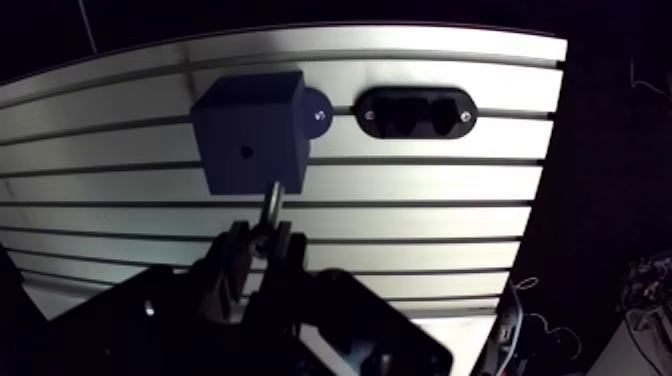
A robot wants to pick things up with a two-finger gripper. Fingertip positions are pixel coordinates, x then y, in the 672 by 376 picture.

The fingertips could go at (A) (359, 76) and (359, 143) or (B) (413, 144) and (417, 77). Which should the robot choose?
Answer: B

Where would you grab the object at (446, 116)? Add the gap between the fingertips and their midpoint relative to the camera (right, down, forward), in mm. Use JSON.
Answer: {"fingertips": [[418, 73], [419, 147]], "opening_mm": 67, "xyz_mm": [73, -72, 307]}

